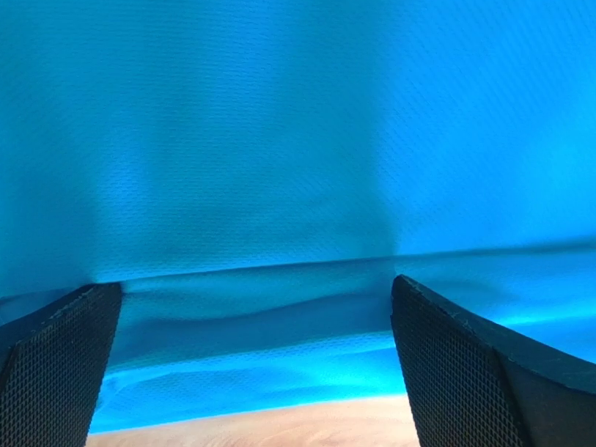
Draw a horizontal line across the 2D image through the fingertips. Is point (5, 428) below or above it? below
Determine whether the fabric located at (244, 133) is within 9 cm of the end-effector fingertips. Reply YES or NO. YES
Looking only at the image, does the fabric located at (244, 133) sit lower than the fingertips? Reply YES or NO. NO
